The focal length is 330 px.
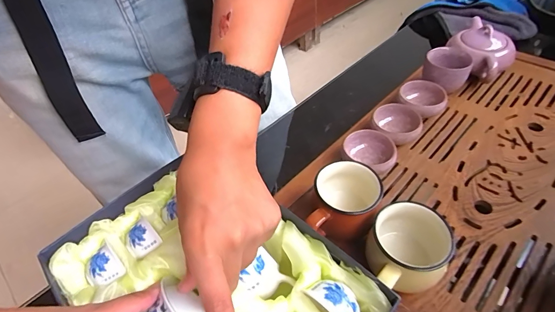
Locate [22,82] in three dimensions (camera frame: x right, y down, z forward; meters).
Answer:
(-0.266, -0.077, 0.342)

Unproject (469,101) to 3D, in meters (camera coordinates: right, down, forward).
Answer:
(0.292, -0.083, 0.498)

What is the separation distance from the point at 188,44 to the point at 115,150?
0.166 m

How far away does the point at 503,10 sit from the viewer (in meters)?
0.637

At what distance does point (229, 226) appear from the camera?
0.219m

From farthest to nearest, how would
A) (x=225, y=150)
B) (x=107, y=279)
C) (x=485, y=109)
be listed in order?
(x=485, y=109) → (x=107, y=279) → (x=225, y=150)

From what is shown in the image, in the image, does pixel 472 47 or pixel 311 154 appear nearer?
pixel 311 154

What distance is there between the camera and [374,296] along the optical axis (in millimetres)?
246

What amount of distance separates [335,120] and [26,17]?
1.289ft

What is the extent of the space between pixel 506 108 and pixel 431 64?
0.129 metres

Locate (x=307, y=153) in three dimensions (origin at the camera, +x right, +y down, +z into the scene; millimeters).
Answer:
(42, -4, 462)

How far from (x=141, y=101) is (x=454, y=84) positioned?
454 millimetres

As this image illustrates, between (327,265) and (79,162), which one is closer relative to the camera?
(327,265)

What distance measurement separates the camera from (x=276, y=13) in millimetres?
271

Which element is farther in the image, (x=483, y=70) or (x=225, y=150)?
(x=483, y=70)

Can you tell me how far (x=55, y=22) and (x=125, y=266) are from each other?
0.815ft

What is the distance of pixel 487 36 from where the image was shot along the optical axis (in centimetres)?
51.6

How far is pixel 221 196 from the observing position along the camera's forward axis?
230 millimetres

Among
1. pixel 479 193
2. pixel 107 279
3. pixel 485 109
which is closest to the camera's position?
pixel 107 279

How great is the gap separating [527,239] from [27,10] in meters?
0.547

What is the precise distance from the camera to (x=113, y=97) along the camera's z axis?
1.343 ft

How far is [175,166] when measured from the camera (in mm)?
357

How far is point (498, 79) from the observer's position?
1.783ft
